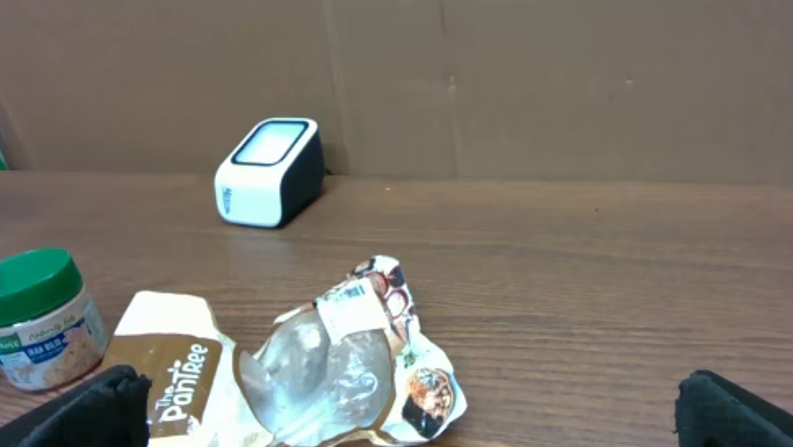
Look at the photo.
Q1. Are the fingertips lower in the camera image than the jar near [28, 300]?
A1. Yes.

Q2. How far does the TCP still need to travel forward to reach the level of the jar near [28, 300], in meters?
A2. 0.218 meters.

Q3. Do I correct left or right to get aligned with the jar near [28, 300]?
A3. Left.

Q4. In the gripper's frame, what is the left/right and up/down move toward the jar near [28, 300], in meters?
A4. Left by 0.267 meters / down by 0.135 meters.

